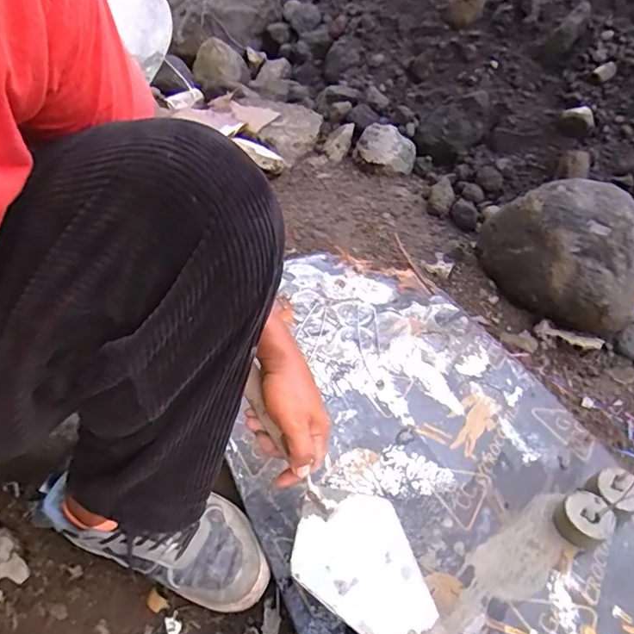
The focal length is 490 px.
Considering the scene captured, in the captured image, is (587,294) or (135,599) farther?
(587,294)

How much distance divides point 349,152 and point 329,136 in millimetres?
69

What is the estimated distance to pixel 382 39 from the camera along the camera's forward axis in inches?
50.18

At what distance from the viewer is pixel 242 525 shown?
0.554 metres

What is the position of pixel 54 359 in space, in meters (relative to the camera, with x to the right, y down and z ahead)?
(-0.174, 0.028, 0.319)

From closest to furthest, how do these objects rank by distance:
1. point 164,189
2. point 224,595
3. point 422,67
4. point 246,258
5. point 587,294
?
point 164,189 → point 246,258 → point 224,595 → point 587,294 → point 422,67

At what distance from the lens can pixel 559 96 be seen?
1.096 m

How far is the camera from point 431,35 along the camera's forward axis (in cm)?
117.1

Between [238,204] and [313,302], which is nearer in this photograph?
[238,204]

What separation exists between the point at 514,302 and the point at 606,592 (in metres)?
0.491

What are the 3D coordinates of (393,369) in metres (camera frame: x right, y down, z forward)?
(0.112, 0.078, 0.713)

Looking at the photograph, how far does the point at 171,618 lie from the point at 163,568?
0.068m

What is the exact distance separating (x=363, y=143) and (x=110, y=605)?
3.282 feet

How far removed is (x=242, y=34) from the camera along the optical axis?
1426mm

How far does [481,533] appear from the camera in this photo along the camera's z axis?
56.0 centimetres

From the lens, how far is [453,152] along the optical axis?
113.8 cm

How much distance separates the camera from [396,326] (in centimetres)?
77.5

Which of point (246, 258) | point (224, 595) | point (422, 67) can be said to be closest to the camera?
point (246, 258)

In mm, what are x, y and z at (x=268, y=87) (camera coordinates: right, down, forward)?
(-138, -646, 1382)

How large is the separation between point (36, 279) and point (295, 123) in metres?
1.035

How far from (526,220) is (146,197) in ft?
2.401

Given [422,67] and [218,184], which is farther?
[422,67]

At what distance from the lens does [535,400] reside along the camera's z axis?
2.250 ft
